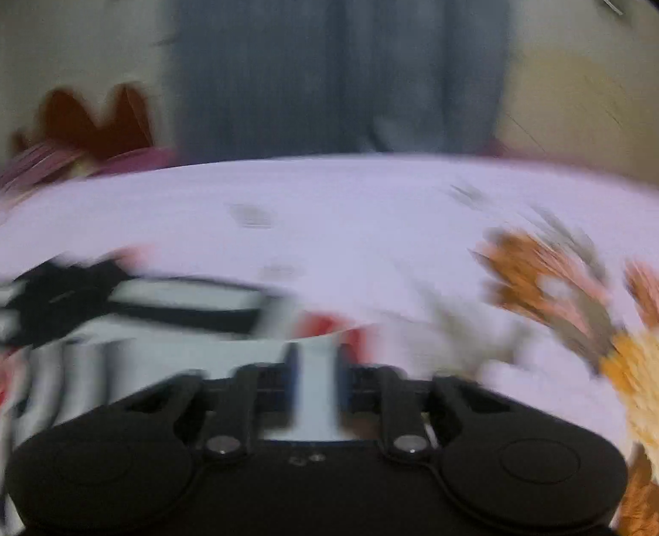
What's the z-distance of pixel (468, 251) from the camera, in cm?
23
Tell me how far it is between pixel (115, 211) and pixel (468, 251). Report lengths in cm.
36
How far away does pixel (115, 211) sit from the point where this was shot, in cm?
30
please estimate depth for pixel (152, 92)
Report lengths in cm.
116
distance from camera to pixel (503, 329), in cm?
17
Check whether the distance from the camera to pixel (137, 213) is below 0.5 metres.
yes
